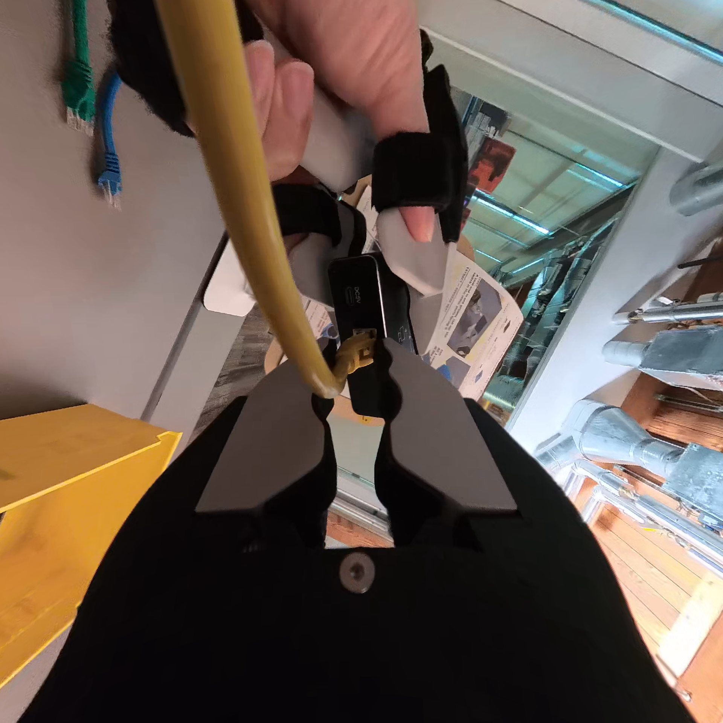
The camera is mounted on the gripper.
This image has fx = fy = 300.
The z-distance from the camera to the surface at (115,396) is 37 centimetres.
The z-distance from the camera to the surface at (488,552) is 6 centimetres.
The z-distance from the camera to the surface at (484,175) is 361 centimetres.
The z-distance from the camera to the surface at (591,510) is 236 centimetres.
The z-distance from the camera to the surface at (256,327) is 258 centimetres.
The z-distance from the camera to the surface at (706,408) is 228 centimetres.
